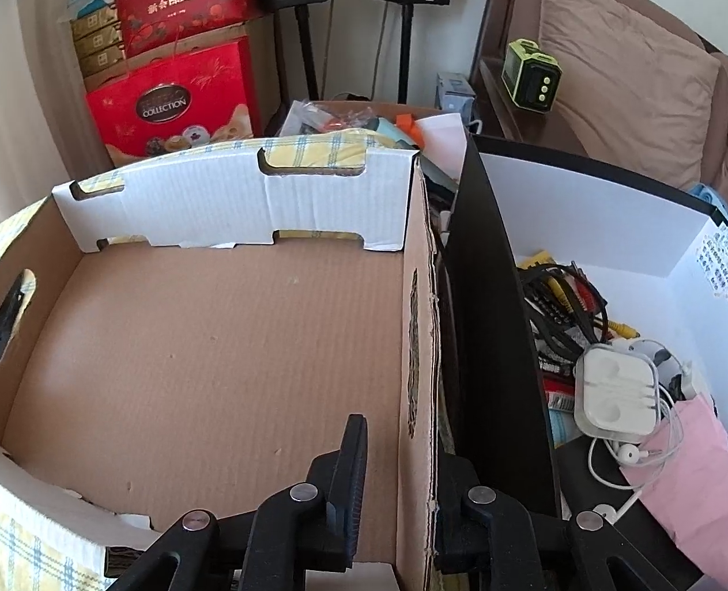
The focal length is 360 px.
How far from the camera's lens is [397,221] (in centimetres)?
18.2

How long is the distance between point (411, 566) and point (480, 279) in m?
0.15

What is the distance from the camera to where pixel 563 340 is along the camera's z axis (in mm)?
217

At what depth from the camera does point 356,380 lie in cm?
15.0

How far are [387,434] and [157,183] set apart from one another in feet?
0.61

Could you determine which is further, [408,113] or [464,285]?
[408,113]

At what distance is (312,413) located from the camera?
141mm

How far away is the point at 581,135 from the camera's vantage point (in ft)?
1.84

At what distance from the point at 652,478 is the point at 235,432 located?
238 mm

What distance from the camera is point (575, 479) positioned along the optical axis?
6.33 inches

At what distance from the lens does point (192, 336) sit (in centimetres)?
16.6

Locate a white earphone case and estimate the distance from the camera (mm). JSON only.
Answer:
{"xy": [618, 389], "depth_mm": 173}

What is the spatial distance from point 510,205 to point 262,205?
0.643ft

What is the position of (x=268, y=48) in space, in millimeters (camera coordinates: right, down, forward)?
(-226, -573, 651)

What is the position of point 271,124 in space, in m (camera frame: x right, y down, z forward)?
(-0.213, -0.391, 0.721)

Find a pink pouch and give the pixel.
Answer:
(693, 487)

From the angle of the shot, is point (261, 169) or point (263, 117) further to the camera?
point (263, 117)

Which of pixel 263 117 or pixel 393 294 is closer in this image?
pixel 393 294

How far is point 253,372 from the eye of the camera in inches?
6.03
